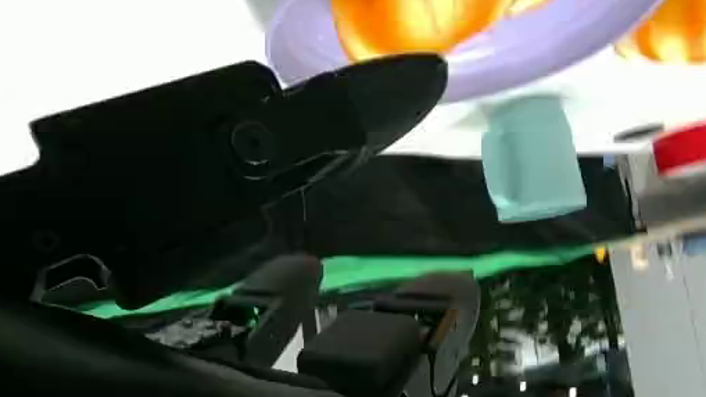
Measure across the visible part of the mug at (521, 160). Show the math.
True size ≈ 8.1 cm
Edges: (484, 169), (574, 148)
Apparent size = √((574 - 484)² + (169 - 148)²) = 92 px
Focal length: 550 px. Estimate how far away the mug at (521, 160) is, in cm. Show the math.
Depth = focal length × true size / apparent size = 550 × 8.1 / 92 = 48.4 cm
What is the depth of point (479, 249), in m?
1.00
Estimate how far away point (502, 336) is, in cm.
487.3
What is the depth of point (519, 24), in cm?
31.5
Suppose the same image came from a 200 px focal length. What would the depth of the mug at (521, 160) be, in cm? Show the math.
Depth = focal length × true size / apparent size = 200 × 8.1 / 92 = 17.6 cm
